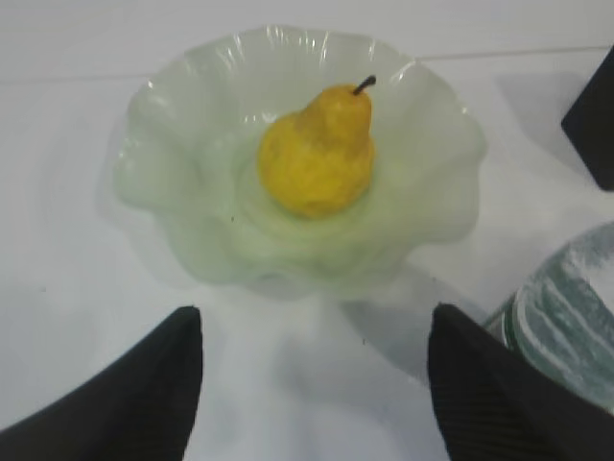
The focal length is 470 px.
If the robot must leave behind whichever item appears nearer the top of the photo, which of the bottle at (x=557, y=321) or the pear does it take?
the bottle

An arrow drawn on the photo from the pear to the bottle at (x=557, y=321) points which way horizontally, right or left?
right

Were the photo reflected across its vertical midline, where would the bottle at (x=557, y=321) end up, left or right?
left

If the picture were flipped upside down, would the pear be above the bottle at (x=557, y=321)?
no

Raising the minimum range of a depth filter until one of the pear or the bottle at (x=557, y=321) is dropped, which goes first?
the bottle

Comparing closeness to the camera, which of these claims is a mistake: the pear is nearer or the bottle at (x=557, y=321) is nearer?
the pear is nearer

